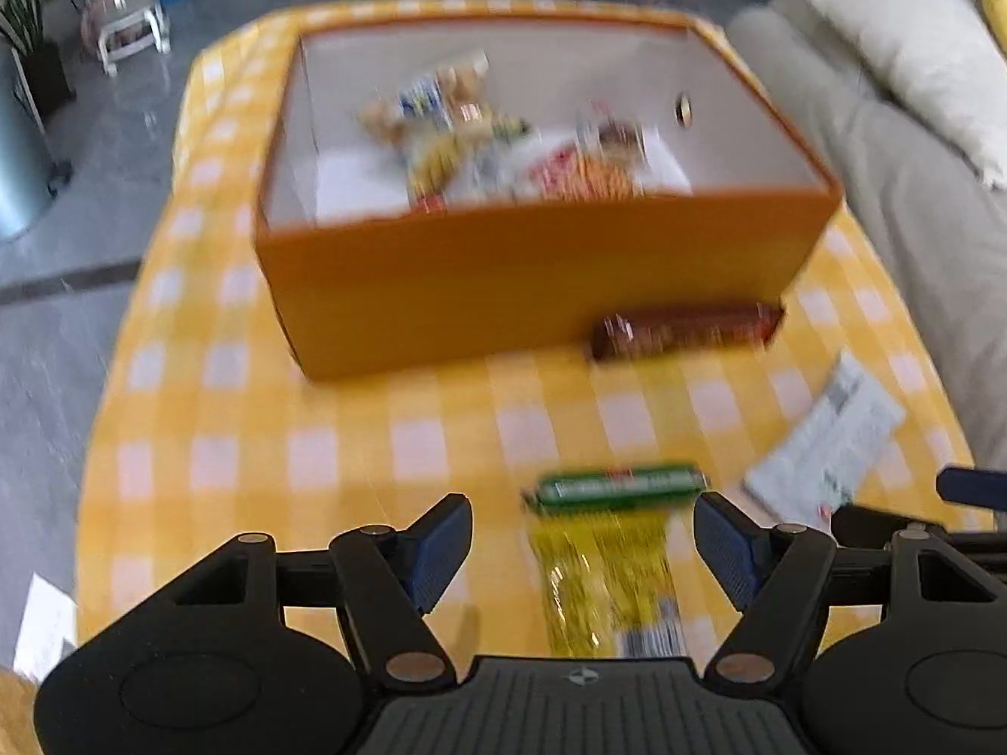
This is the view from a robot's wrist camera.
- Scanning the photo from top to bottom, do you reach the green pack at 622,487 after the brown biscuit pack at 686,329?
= yes
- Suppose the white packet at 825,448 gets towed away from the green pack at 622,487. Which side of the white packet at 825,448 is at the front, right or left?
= right
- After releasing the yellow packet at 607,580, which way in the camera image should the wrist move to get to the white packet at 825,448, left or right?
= right
